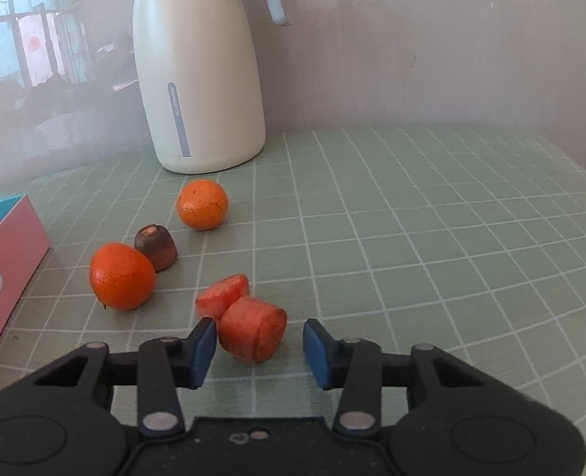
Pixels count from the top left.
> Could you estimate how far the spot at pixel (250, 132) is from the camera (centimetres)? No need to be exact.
34 cm
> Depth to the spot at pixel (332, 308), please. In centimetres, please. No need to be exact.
19 cm
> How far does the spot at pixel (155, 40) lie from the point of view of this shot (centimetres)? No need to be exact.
26 cm
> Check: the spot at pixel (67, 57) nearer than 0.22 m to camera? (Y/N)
N
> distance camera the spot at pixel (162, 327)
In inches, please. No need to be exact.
7 in
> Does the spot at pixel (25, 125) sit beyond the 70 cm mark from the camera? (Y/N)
N
